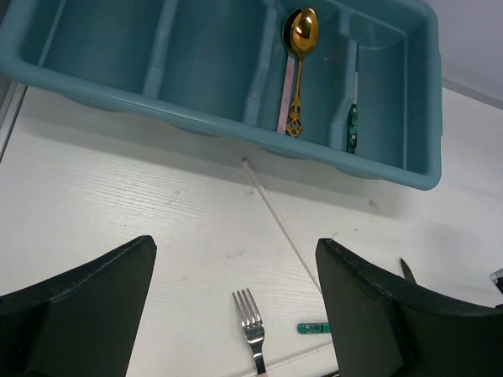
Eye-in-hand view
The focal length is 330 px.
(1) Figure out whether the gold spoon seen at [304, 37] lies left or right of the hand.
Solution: right
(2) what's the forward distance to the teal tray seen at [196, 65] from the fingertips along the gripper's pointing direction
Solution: 13.8 inches
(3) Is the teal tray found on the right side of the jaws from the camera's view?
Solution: no
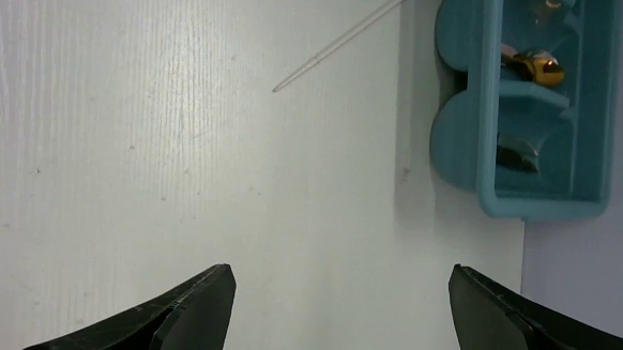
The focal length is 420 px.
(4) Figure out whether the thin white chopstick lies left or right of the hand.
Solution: right
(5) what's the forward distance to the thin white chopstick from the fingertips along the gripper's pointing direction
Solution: 14.1 inches
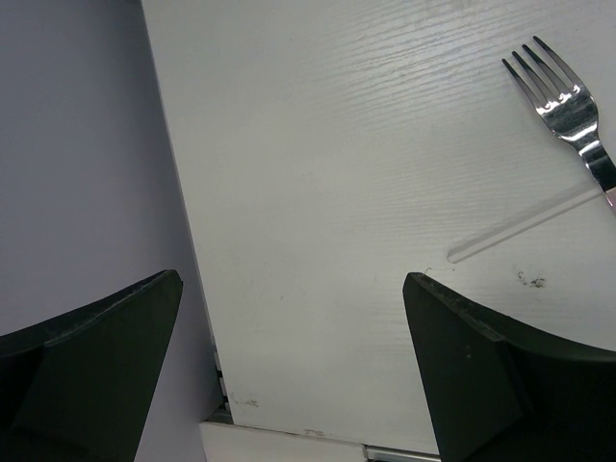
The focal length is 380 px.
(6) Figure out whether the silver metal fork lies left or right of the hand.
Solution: right
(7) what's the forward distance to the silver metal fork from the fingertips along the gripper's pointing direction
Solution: 4.6 inches
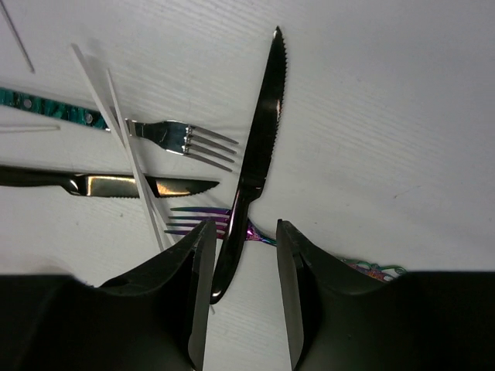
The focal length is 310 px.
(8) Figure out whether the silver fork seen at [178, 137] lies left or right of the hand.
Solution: left
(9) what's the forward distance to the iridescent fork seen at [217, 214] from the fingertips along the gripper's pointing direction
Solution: 2.3 inches
